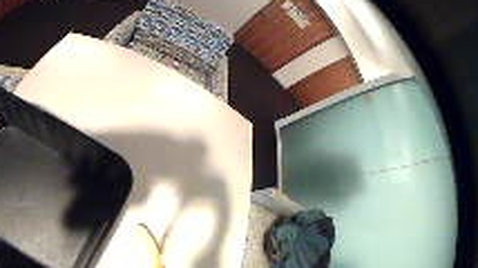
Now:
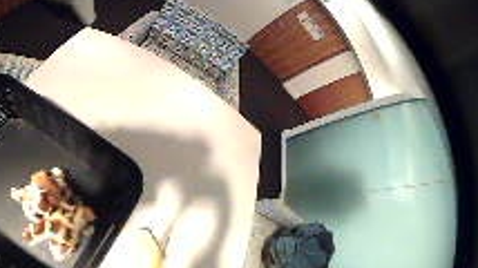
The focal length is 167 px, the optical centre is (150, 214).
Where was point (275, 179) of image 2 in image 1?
[271, 169]
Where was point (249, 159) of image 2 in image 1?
[241, 152]
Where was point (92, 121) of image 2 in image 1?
[82, 124]
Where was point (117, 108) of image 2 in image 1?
[105, 109]
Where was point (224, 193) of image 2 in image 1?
[218, 185]
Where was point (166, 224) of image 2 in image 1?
[165, 223]
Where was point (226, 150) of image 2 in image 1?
[217, 143]
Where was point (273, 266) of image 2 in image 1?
[276, 256]
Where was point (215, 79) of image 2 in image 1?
[203, 74]
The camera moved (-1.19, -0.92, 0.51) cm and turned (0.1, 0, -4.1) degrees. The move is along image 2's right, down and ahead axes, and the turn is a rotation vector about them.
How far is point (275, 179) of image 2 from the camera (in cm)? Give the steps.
Match in image 1: (271, 169)
Lens distortion: too large to triangulate
Estimated depth ≈ 197.3 cm
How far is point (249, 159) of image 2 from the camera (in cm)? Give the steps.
Match in image 1: (241, 152)
Lens distortion: too large to triangulate
Estimated depth ≈ 55.8 cm
